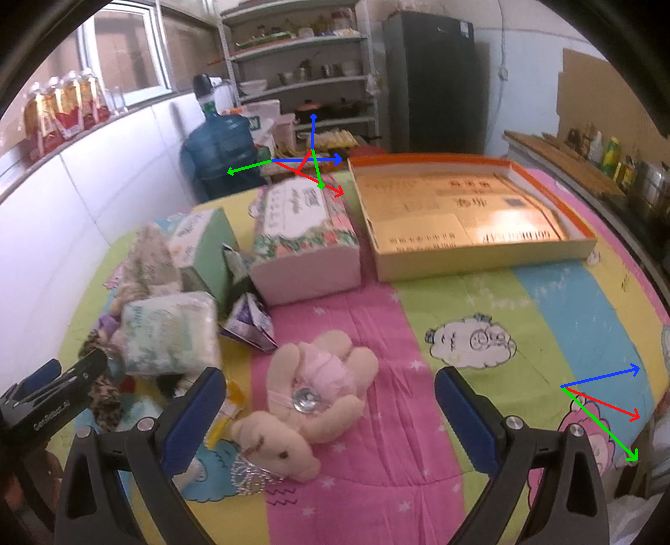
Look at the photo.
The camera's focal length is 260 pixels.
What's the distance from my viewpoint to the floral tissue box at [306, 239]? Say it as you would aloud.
seven inches
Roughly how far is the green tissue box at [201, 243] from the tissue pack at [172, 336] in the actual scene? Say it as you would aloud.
three inches
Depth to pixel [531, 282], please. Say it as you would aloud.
eight inches
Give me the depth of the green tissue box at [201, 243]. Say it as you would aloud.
eight inches
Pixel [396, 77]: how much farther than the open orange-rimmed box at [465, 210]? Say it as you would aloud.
forty-three inches
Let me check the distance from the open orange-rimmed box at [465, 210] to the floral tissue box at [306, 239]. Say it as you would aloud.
eight inches
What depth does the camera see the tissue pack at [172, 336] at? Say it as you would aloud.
six inches
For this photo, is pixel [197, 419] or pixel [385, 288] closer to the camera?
pixel [197, 419]
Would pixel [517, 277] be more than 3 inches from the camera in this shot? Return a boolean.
true
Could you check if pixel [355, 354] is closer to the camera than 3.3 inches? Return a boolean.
false
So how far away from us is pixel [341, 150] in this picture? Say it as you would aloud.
forty-eight inches
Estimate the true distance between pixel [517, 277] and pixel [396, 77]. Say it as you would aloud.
seventy-eight inches
